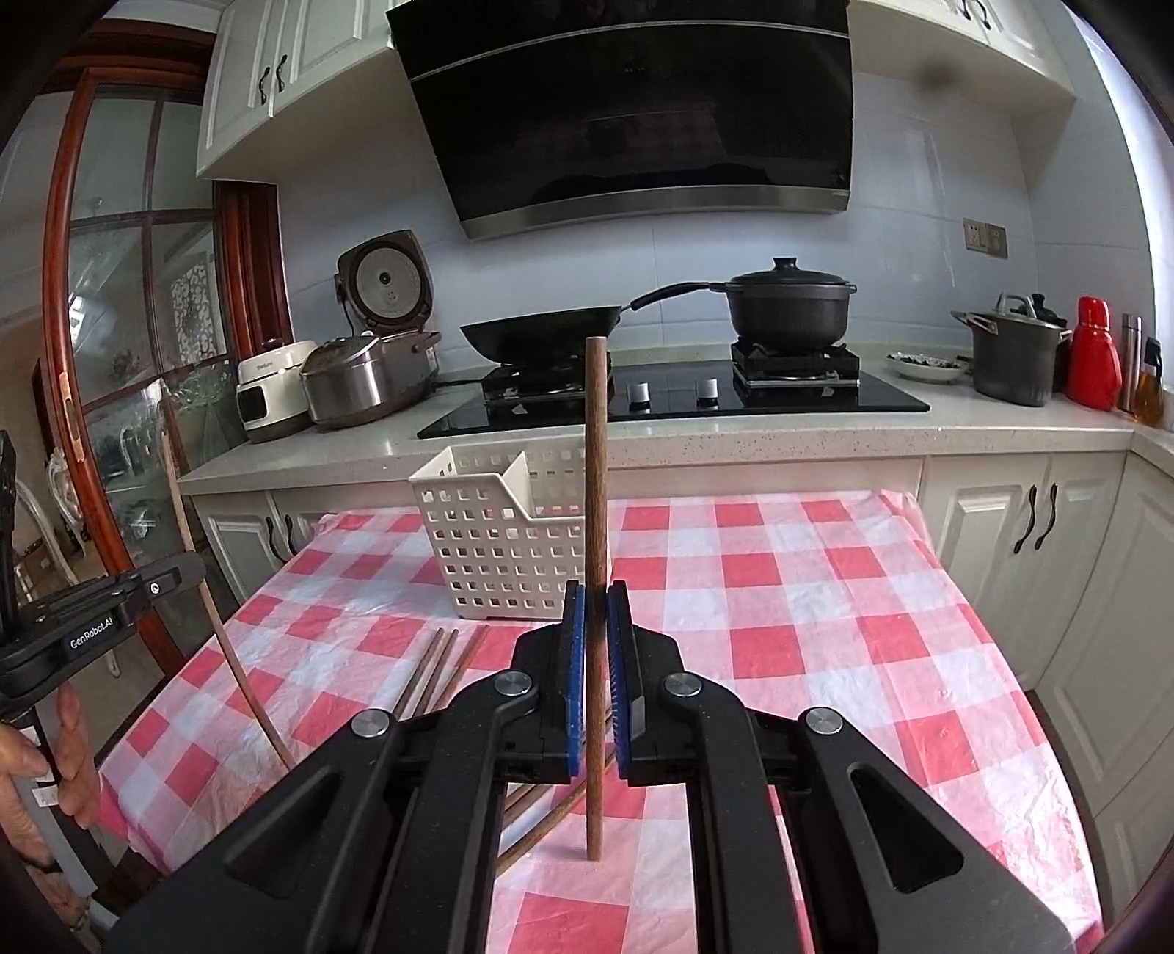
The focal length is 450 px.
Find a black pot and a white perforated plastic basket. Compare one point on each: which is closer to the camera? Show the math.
Black pot: at (789, 310), depth ≈ 64.5 cm
White perforated plastic basket: at (499, 508), depth ≈ 35.0 cm
Comparison: 35.0 < 64.5
Closer: white perforated plastic basket
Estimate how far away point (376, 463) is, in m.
0.64
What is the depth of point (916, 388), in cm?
66.1
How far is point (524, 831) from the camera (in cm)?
20.9
